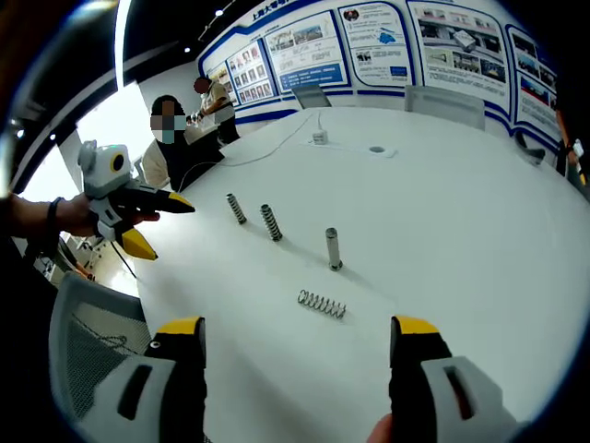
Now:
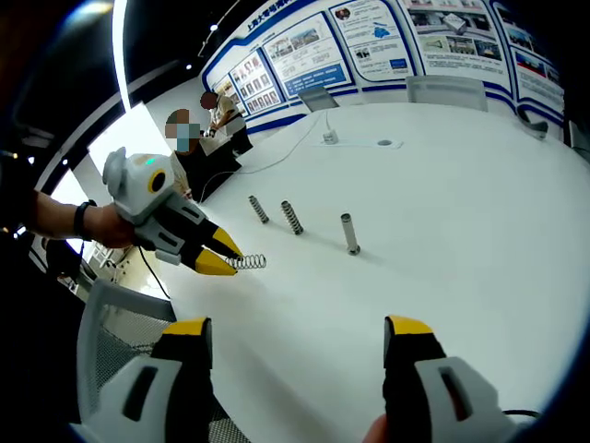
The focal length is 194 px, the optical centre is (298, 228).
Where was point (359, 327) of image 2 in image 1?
[336, 349]
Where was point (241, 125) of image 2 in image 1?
[230, 115]
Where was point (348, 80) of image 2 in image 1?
[344, 81]
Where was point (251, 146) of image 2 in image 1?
[237, 136]
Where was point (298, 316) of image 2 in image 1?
[271, 332]
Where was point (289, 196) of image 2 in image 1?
[270, 197]
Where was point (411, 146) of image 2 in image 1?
[404, 157]
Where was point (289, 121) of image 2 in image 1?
[279, 115]
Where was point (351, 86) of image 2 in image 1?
[347, 87]
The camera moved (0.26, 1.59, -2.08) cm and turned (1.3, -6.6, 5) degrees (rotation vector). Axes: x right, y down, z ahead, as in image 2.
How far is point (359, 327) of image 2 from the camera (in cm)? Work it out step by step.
Same point in image 1: (336, 349)
Lens distortion: too large to triangulate
Depth by eye ~ 16.7 cm
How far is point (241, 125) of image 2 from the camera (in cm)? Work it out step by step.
Same point in image 1: (230, 115)
Lens distortion: too large to triangulate
Depth by eye ~ 210.0 cm
